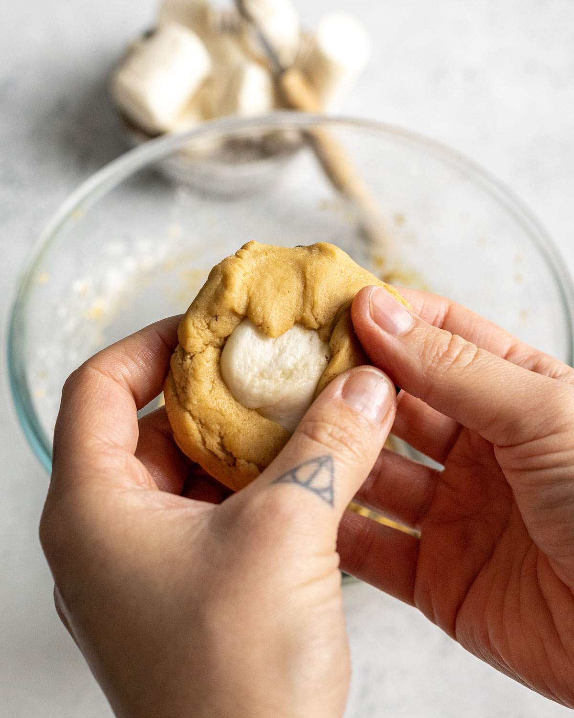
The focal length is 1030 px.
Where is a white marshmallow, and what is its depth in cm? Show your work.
Location: (160, 77)
Opposite edges: (130, 119), (192, 31)
Size in pixels = √((192 − 130)² + (119 − 31)²) = 108 px
Physical size ≈ 4.4 cm
Depth = focal length × physical size / size in pixels = 1030 × 4.4 / 108 = 42.0 cm
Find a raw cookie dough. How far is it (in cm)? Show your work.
Location: (274, 313)
Opposite edges: (188, 455), (324, 244)
Size in pixels = √((324 − 188)² + (455 − 244)²) = 251 px
Physical size ≈ 6.9 cm
Depth = focal length × physical size / size in pixels = 1030 × 6.9 / 251 = 28.3 cm
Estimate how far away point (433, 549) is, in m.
0.334
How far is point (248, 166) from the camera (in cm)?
41.5
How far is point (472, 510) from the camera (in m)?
0.332
